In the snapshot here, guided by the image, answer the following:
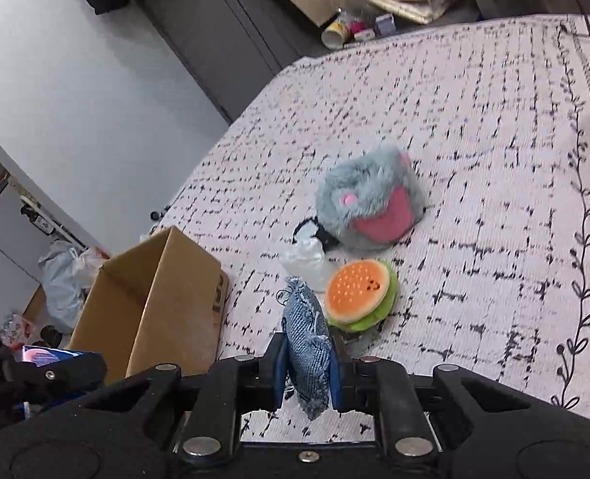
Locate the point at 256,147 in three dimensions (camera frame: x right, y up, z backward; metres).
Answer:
(-0.062, 0.149, -0.573)

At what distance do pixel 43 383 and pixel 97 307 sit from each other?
294 millimetres

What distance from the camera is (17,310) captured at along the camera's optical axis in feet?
6.357

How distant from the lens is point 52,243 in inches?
56.42

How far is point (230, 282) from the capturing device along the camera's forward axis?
0.414 m

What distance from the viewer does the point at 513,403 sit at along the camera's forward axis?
65 millimetres

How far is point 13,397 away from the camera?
0.108 m

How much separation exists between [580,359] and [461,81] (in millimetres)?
380

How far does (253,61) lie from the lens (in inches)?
56.45

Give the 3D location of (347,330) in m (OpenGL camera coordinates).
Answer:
(0.037, -0.065, -0.251)

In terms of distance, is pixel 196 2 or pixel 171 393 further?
pixel 196 2

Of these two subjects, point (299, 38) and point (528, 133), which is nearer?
point (528, 133)

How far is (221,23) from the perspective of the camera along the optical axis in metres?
1.312

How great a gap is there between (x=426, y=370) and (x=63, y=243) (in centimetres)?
167.8

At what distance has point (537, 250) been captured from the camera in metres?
0.223

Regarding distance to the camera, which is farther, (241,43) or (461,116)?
(241,43)

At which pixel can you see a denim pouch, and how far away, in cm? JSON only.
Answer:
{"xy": [307, 343], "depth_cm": 12.8}

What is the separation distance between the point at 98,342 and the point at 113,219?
46.70 inches

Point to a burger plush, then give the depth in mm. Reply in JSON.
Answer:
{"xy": [359, 297], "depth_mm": 248}
